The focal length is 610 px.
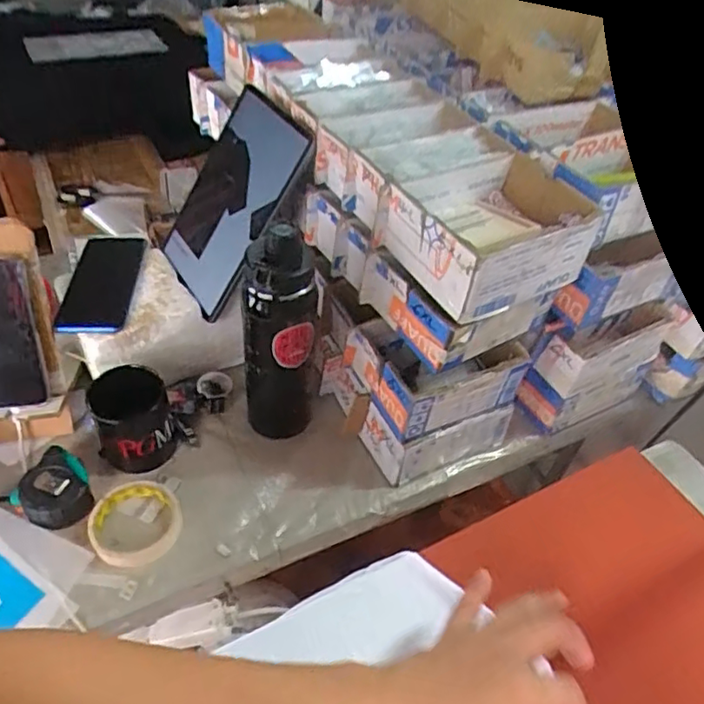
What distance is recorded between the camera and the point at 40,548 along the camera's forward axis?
63.9 centimetres

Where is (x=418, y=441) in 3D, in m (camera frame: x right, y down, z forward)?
(0.074, 0.100, 0.680)

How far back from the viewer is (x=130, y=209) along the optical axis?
1192 mm

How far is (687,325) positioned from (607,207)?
0.254m

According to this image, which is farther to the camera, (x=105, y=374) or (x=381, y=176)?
(x=105, y=374)

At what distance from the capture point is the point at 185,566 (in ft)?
2.106

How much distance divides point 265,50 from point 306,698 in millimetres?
748

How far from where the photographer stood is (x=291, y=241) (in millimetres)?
583

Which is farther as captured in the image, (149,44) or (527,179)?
(149,44)

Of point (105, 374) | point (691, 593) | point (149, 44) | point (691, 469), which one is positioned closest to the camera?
point (691, 593)

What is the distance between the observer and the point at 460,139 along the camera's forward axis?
675mm

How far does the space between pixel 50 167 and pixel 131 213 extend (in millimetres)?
176

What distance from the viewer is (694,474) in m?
0.612

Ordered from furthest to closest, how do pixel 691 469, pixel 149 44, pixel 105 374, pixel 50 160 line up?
1. pixel 149 44
2. pixel 50 160
3. pixel 105 374
4. pixel 691 469

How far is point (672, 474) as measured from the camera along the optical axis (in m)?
0.610

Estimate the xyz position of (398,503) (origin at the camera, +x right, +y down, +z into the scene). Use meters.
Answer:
(0.055, 0.181, 0.728)

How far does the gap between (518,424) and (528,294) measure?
11.71 inches

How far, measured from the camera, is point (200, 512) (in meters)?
0.687

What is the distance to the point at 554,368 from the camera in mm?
724

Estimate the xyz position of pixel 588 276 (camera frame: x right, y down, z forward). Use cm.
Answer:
(25.4, -8.1, 65.6)

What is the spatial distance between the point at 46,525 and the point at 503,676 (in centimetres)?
50.7

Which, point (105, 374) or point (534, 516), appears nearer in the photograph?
point (534, 516)

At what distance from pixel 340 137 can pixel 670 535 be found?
0.515 m
